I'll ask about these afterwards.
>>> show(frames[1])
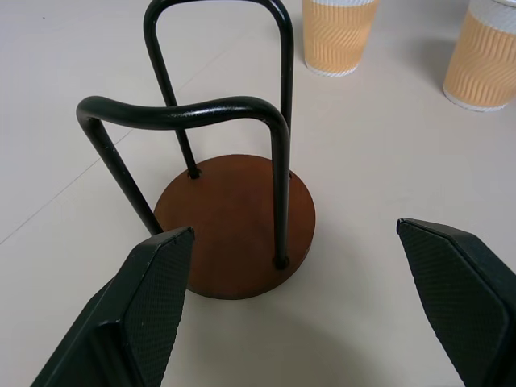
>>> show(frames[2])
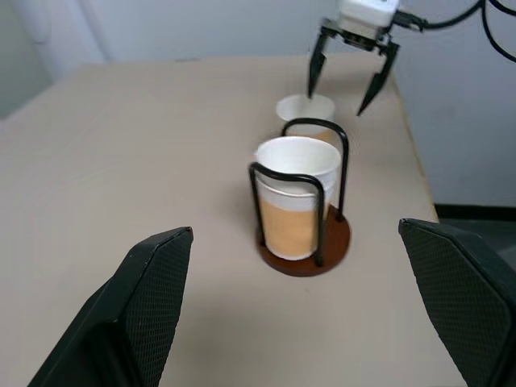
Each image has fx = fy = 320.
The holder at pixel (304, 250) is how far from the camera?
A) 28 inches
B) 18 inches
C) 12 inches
C) 12 inches
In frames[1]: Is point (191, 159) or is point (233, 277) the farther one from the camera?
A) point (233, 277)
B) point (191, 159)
B) point (191, 159)
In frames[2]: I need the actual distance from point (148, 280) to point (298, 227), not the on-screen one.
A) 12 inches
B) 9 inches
B) 9 inches
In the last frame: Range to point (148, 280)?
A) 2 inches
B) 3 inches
B) 3 inches
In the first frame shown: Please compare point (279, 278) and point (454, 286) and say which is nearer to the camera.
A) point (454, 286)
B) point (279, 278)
A) point (454, 286)
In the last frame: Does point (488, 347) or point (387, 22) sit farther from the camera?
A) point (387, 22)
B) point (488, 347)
A) point (387, 22)
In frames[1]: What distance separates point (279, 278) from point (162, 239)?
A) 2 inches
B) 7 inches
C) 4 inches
C) 4 inches
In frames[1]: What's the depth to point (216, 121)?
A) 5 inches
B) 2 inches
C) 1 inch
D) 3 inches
D) 3 inches
